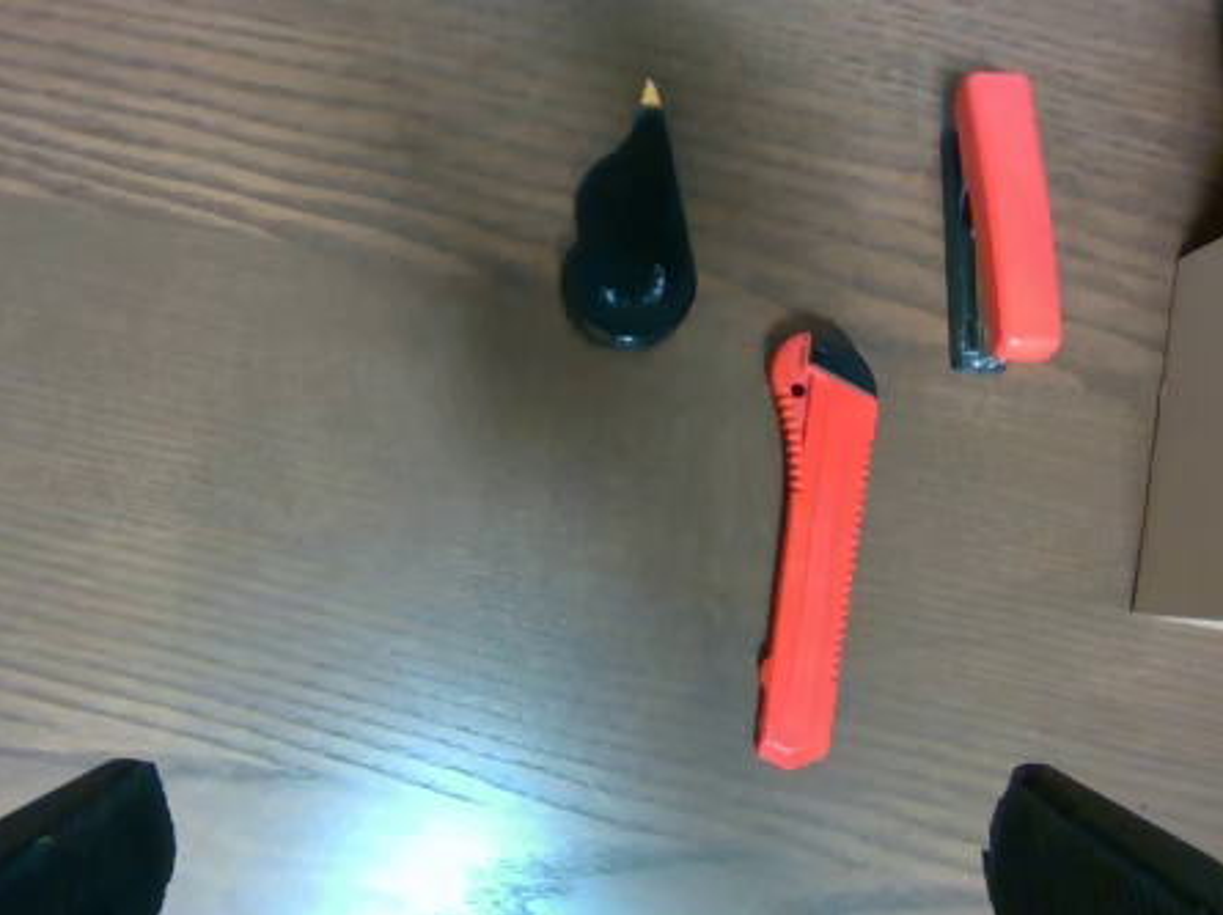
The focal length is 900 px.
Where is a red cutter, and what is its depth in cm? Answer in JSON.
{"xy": [820, 375], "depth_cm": 30.7}
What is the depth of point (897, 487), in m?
0.32
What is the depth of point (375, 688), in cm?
30.8
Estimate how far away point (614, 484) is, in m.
0.32
